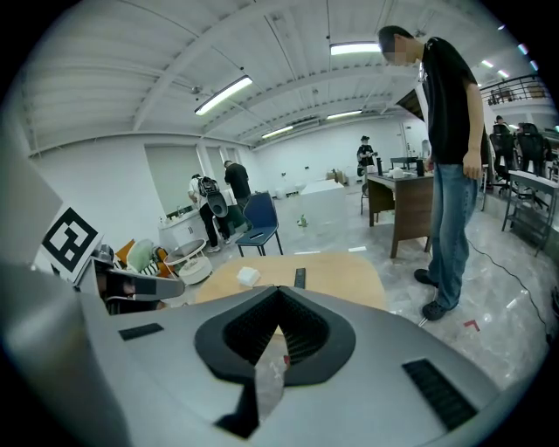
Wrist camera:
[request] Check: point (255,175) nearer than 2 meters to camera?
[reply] no
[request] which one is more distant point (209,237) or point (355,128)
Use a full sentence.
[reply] Comparing how far point (209,237) and point (355,128) are from the camera, the farther is point (355,128).
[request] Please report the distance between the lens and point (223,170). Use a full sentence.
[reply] Judging by eye, point (223,170) is 4.01 meters from the camera.
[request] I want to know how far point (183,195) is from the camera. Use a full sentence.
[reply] Relative to the camera, point (183,195) sits at a depth of 2.64 meters.
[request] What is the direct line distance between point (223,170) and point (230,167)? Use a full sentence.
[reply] distance from point (223,170) to point (230,167) is roughly 2.03 meters
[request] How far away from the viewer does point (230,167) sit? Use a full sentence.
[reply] Point (230,167) lies at roughly 2.32 meters from the camera.
